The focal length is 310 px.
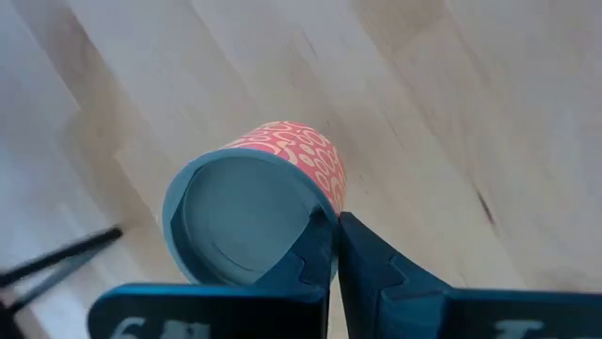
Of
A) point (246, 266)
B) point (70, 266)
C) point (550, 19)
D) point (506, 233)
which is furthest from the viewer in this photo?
point (70, 266)

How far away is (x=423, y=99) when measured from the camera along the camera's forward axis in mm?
203

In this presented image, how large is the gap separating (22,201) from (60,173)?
0.215 feet

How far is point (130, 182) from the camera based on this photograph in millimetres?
275

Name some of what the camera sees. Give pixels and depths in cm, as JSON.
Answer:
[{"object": "orange-red can", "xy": [281, 154], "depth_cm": 9.8}]

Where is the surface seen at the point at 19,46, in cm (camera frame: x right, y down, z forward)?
(-26.3, -11.6, 27.9)

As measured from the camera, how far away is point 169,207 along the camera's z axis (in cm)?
11.1

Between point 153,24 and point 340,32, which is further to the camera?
point 153,24

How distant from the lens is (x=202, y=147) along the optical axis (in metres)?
0.250

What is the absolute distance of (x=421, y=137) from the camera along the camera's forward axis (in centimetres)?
20.7

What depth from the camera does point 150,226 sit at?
10.94 inches

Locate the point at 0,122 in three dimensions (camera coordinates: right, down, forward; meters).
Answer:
(-0.302, -0.050, 0.301)

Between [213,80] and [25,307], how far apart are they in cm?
34.5

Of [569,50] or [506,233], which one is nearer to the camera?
[569,50]

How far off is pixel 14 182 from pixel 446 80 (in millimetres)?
413

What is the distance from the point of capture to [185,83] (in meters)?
0.244

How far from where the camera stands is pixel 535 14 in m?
0.180

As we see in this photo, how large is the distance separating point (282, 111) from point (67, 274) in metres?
0.291
